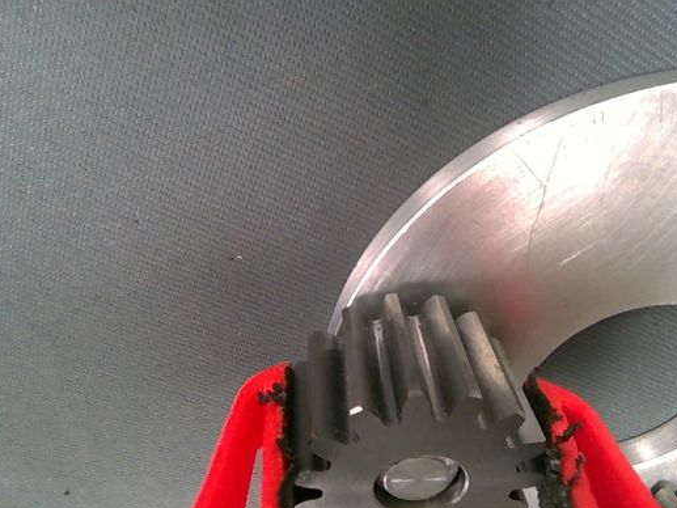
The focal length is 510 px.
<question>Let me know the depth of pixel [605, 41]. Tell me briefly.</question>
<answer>Looking through the camera, pixel [605, 41] is about 0.083 metres away.</answer>
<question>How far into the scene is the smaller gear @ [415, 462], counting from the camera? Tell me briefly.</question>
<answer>The range from the camera to the smaller gear @ [415, 462] is 0.081 metres.</answer>
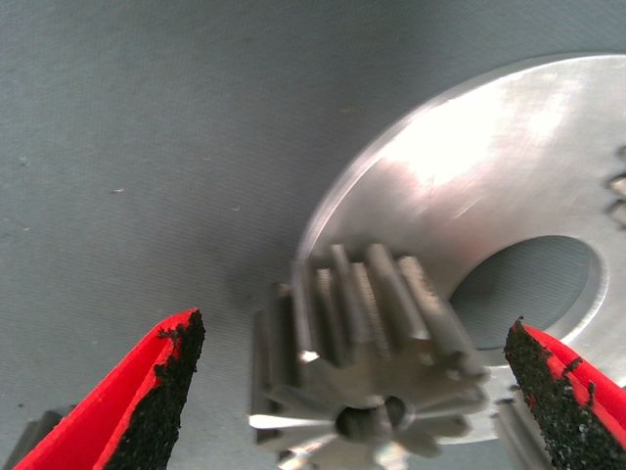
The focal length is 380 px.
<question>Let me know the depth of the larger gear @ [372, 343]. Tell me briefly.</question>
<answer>Looking through the camera, the larger gear @ [372, 343] is about 0.072 metres away.</answer>
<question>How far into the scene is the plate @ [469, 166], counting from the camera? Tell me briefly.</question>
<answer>The range from the camera to the plate @ [469, 166] is 0.092 metres.</answer>
